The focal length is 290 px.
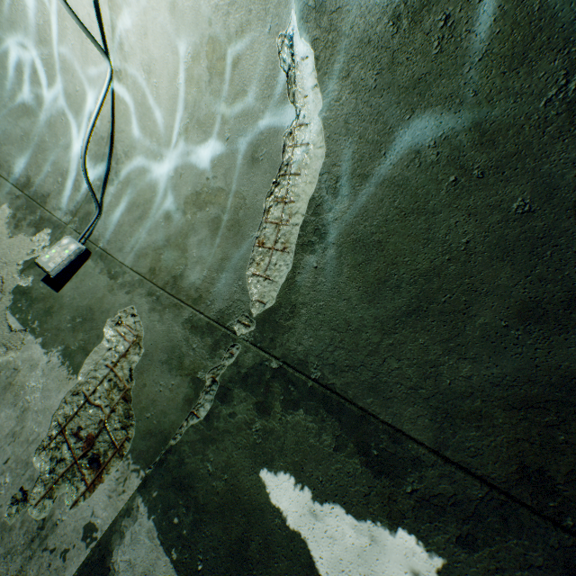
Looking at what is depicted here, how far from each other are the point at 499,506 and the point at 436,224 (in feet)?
3.29

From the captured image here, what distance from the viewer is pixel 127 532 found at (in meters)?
1.43

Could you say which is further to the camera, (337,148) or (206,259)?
(206,259)

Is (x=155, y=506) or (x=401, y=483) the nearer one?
(x=401, y=483)

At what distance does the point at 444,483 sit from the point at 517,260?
825mm

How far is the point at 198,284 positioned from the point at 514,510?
6.62 feet

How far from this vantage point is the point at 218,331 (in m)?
1.89

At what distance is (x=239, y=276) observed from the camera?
1.96 metres

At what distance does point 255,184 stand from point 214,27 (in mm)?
1038

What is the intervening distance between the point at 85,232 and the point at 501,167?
3.43 m

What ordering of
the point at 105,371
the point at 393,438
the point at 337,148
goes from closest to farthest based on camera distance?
the point at 393,438 → the point at 337,148 → the point at 105,371

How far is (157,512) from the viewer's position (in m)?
1.42

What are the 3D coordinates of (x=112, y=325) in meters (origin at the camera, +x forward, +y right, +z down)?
(2.42, -1.48, 0.31)

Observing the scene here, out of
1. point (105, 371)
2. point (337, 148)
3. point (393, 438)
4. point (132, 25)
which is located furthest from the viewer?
point (132, 25)

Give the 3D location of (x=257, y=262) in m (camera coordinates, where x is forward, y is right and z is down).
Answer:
(1.90, -0.20, -0.17)

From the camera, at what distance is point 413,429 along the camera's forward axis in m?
1.10

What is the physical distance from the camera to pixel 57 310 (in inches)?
106

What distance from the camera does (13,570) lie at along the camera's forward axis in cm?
154

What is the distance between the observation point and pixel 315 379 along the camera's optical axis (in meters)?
1.40

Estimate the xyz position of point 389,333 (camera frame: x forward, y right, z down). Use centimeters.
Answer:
(128, 45, 20)

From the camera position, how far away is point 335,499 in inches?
44.2

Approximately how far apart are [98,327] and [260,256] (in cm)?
164

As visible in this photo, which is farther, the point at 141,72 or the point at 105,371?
the point at 141,72
